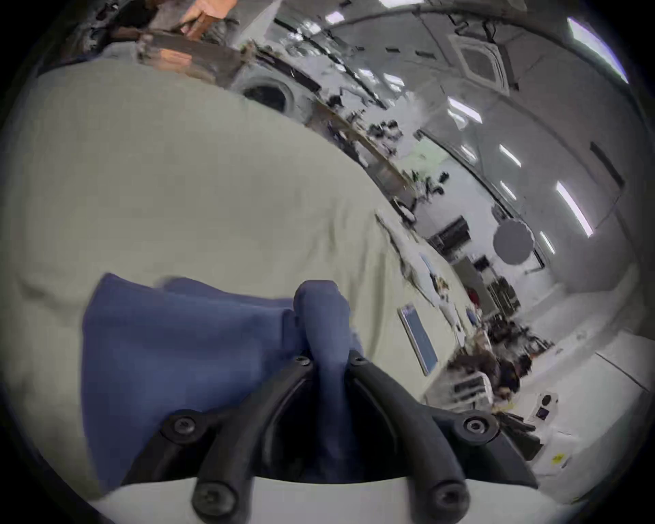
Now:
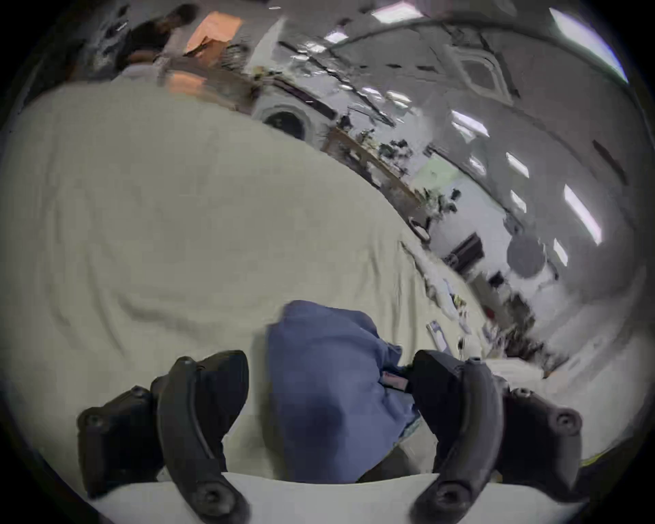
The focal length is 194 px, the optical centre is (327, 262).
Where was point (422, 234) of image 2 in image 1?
[406, 215]
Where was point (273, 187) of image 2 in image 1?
[210, 142]
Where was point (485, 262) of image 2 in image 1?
[471, 246]
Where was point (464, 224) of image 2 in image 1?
[451, 208]
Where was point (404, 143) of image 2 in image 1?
[394, 124]
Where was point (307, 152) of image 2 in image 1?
[276, 118]
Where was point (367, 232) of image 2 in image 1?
[329, 197]
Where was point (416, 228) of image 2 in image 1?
[400, 208]
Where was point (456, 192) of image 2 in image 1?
[445, 176]
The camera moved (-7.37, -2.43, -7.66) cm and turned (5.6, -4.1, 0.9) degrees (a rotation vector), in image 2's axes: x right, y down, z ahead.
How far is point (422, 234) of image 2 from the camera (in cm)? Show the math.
In image 1: (406, 215)
Lens distortion: too large to triangulate
Estimated depth ≈ 374.5 cm
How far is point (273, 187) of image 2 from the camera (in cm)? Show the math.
In image 1: (210, 142)
Lens distortion: too large to triangulate
Estimated depth ≈ 35.3 cm
